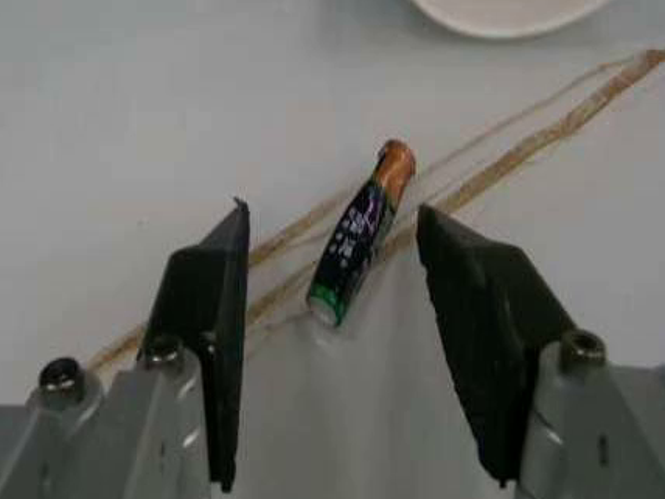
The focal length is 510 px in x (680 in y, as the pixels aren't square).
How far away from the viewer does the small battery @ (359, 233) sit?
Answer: About 13.1 centimeters
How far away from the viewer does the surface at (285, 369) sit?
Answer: About 12.6 centimeters
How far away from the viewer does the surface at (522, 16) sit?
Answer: About 17.6 centimeters
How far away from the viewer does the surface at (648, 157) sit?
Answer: About 15.3 centimeters
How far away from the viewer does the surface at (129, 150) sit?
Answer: About 15.9 centimeters
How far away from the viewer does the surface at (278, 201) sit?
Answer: About 14.9 centimeters
